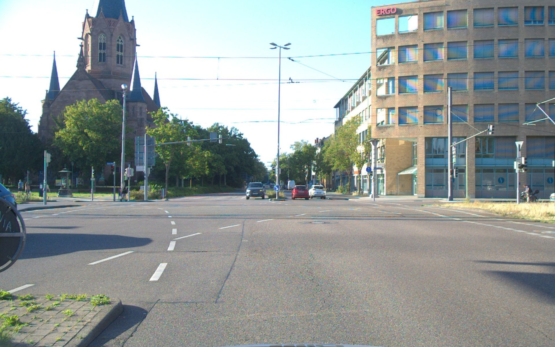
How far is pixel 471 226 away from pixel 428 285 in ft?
30.9

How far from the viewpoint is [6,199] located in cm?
425

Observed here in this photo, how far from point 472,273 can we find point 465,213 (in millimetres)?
14768

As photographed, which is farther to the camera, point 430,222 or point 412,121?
point 412,121

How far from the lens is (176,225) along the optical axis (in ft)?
50.1

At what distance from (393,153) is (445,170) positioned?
9190mm

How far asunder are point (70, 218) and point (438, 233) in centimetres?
1415

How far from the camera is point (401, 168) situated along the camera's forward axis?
66591mm

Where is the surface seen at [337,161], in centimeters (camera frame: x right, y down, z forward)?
(907, -144, 7648)

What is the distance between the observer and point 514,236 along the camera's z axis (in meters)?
12.3

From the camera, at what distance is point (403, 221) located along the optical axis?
16998 mm

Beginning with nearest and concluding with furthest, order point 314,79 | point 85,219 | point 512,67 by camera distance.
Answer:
point 85,219
point 314,79
point 512,67

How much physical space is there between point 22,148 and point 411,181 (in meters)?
63.9

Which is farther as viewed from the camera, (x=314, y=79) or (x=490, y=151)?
(x=490, y=151)

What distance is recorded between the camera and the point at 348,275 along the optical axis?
7.22 metres

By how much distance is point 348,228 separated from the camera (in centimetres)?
1437

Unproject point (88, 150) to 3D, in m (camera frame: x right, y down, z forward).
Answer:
(-30.31, -3.07, 72.89)

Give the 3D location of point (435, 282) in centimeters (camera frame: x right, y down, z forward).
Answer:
(226, 156, 688)

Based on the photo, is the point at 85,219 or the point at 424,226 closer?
the point at 424,226

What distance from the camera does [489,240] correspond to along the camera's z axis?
453 inches

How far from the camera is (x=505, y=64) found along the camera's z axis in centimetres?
5325

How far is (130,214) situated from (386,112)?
42066 mm

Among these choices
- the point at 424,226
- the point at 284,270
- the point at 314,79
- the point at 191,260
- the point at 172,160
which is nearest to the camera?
the point at 284,270
